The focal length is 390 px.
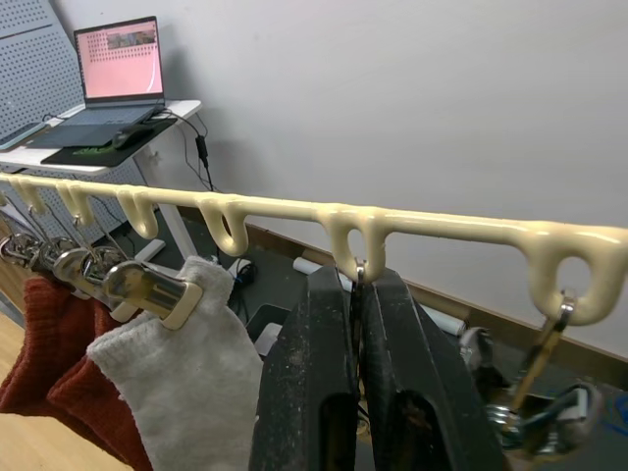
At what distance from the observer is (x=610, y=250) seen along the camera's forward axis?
66 mm

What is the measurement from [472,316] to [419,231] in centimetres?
106.8

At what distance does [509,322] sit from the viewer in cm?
97.7

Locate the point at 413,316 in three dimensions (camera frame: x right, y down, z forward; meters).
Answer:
(0.019, 0.016, 0.074)

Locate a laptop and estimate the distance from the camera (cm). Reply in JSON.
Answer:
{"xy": [119, 54], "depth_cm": 111.0}

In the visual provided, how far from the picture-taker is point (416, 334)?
6.9 centimetres

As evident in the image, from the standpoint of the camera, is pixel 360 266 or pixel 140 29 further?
pixel 140 29

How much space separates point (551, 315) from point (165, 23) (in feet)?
4.13

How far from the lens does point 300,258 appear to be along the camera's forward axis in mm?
1284

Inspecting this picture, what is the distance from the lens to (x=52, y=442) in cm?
34.3

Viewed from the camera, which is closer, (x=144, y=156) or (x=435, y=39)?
(x=435, y=39)

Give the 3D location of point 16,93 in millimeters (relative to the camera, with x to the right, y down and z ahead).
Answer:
(-957, -443, 1221)

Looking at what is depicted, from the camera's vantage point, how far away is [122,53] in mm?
1103

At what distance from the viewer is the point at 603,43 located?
0.59 m

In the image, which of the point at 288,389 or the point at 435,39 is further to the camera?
the point at 435,39

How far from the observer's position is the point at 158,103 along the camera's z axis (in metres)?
1.08

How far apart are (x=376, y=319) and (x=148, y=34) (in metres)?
1.22

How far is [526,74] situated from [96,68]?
1.17 m
